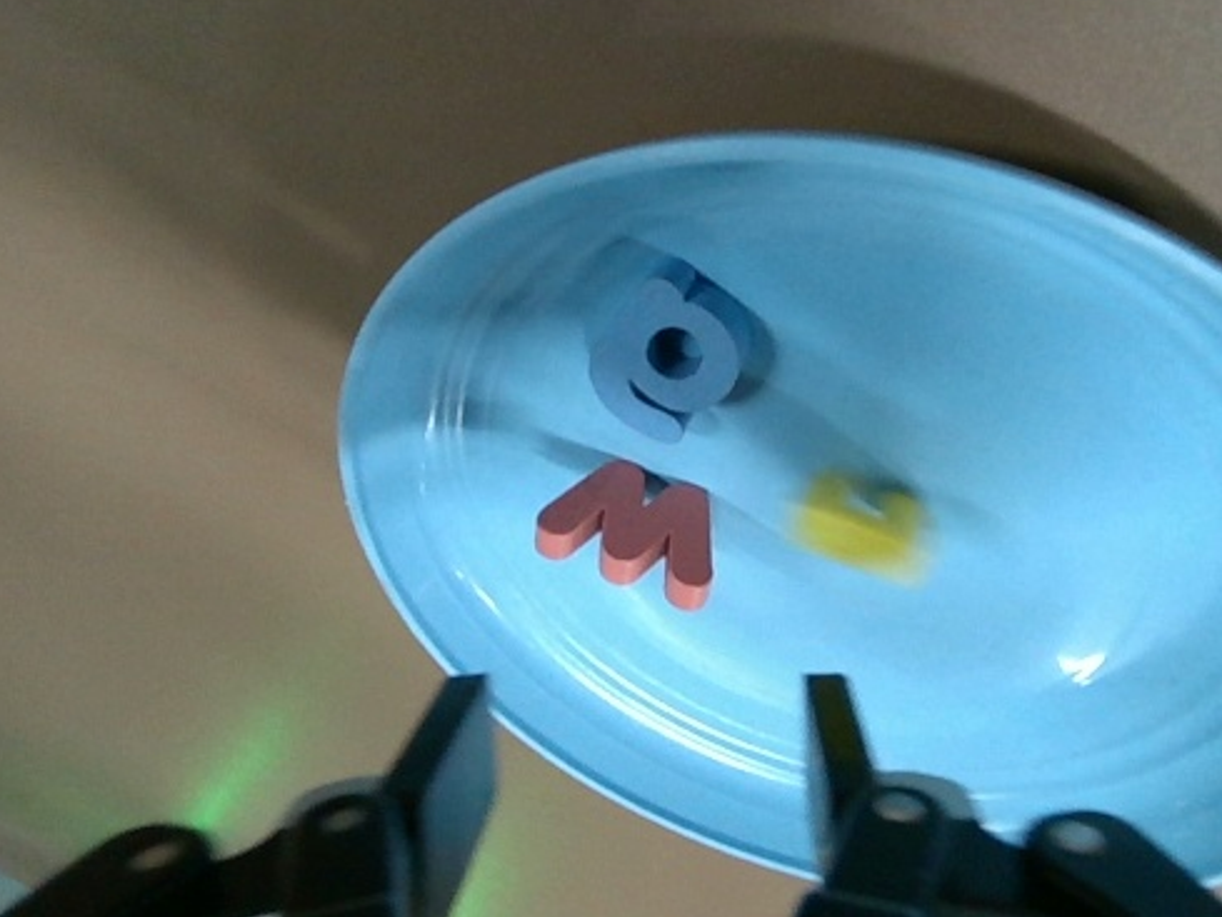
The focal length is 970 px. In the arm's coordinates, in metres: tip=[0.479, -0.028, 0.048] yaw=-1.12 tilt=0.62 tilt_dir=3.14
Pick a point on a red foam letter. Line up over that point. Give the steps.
Red foam letter: at (668, 528)
Going straight down, the gripper lands at: (688, 606)
Offset right in the picture ≈ -0.008 m
Offset up in the picture ≈ 0.009 m
Picture right, in the arm's axes = (cos(yaw), sin(yaw)) = (cos(-1.12), sin(-1.12)) = (0.436, -0.900)
Picture up, in the arm's axes = (-sin(yaw), cos(yaw)) = (0.900, 0.436)
Move = offset right * picture right + offset up * picture up = -0.008 * (0.436, -0.900) + 0.009 * (0.900, 0.436) = (0.005, 0.011) m
Goal = tip + move = (0.479, -0.028) + (0.005, 0.011) = (0.484, -0.017) m
Distance to move = sqrt(0.005^2 + 0.011^2) = 0.012 m
Lined up to begin with (within 0.02 m)? 0.012 < 0.02, so yes
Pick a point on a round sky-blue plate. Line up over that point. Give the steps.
Round sky-blue plate: at (1173, 603)
Going straight down, the gripper lands at: (688, 606)
Offset right in the picture ≈ 0.086 m
Offset up in the picture ≈ 0.003 m
Picture right, in the arm's axes = (cos(yaw), sin(yaw)) = (cos(-1.12), sin(-1.12)) = (0.436, -0.900)
Picture up, in the arm's axes = (-sin(yaw), cos(yaw)) = (0.900, 0.436)
Move = offset right * picture right + offset up * picture up = 0.086 * (0.436, -0.900) + 0.003 * (0.900, 0.436) = (0.040, -0.076) m
Goal = tip + move = (0.479, -0.028) + (0.040, -0.076) = (0.519, -0.104) m
Distance to move = sqrt(0.040^2 + (-0.076)^2) = 0.086 m
Lined up to begin with (within 0.02 m)? 0.086 >= 0.02, so no
